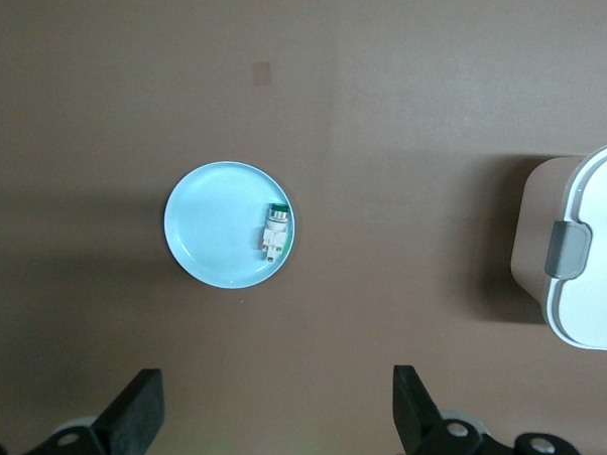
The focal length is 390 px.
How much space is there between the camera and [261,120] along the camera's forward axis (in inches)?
21.26

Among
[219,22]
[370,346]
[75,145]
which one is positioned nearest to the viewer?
[219,22]

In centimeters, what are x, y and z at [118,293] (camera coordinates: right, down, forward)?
(-28.3, 10.1, 59.5)

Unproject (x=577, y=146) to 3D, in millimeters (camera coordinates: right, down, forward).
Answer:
(389, -115, 549)

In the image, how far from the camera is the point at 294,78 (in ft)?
1.733

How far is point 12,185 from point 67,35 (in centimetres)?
22.5

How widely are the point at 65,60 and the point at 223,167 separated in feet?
0.829

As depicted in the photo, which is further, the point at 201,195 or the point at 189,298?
the point at 189,298

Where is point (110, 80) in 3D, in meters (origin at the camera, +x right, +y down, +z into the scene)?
(-0.262, -0.200, 0.528)

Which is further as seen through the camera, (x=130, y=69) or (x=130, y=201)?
(x=130, y=201)

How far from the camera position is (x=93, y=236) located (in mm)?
575

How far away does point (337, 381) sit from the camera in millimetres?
629

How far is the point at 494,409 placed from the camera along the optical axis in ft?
2.102

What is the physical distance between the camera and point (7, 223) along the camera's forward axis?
0.570 metres

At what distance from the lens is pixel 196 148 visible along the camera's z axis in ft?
1.798

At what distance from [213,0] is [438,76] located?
0.315 metres

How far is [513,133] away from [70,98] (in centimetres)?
61.7

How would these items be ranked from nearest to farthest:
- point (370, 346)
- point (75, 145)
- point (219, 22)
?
point (219, 22), point (75, 145), point (370, 346)

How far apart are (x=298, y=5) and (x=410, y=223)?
1.101 ft

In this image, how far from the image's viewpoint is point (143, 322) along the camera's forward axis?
1.986ft

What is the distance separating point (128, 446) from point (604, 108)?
67.3cm

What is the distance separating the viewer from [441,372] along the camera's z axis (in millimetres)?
626
